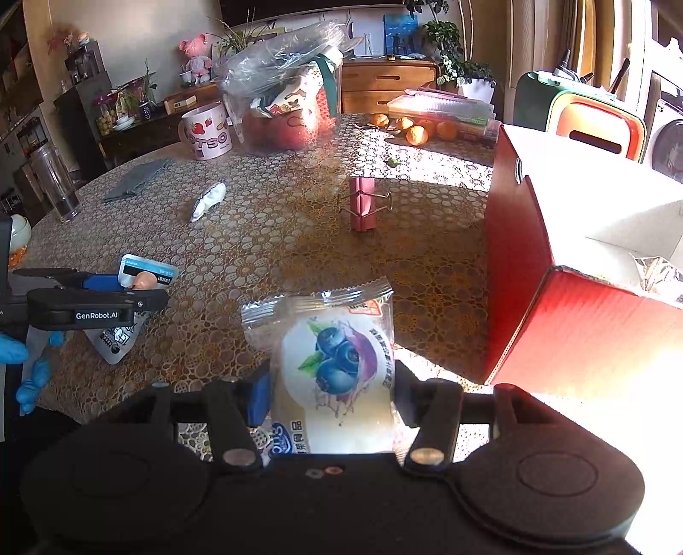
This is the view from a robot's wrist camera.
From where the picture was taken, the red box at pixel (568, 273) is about 10.5 centimeters away.
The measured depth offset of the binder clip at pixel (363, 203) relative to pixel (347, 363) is 16.8 centimeters.
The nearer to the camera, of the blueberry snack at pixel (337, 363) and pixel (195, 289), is the blueberry snack at pixel (337, 363).
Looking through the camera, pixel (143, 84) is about 165.0 centimeters away.
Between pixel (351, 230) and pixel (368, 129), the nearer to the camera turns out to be pixel (351, 230).
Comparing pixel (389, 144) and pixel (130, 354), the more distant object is pixel (389, 144).
